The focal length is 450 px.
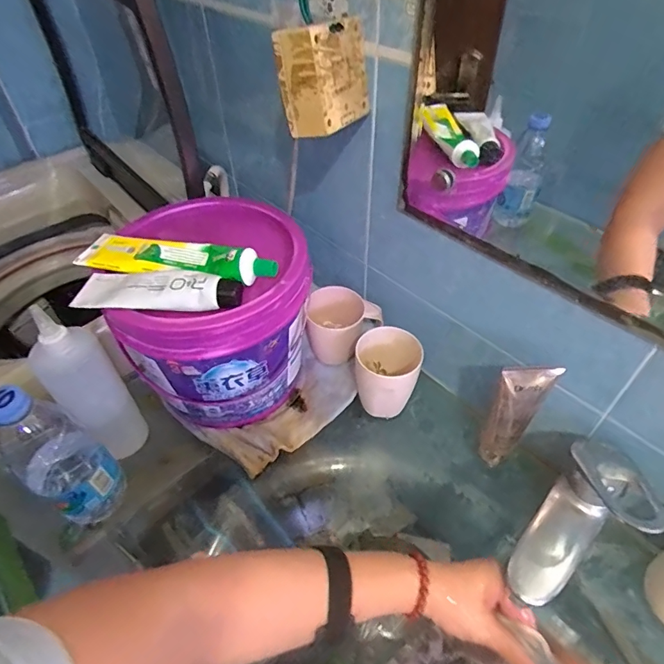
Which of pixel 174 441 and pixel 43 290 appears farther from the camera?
pixel 43 290

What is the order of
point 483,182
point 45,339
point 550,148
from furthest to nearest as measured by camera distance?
point 550,148 → point 483,182 → point 45,339

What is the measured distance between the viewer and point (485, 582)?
0.401 meters

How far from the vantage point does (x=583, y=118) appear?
5.703 ft

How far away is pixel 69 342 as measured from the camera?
0.426 metres

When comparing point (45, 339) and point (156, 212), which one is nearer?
point (45, 339)

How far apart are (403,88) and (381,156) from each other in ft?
0.259

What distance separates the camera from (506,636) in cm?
38.9

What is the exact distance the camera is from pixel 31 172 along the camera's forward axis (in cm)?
100.9

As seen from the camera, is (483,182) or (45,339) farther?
(483,182)

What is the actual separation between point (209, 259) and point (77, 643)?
0.332 m

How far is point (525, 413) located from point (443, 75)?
105.4 centimetres

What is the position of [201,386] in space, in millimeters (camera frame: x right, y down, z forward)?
(-144, 60, 495)

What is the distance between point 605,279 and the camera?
0.679 metres

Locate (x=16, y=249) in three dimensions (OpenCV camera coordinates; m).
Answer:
(-0.724, -0.191, 1.034)

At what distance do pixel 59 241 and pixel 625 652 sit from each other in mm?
1294

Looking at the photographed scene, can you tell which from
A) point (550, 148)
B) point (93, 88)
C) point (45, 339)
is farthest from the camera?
point (550, 148)

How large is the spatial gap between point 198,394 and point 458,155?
466 mm

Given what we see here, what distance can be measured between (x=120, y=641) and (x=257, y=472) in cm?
25.6

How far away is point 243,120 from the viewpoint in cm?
80.2

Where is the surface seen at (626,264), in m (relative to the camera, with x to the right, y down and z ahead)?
(0.433, -0.099, 0.661)

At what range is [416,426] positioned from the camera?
0.576 meters

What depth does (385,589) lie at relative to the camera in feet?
1.270
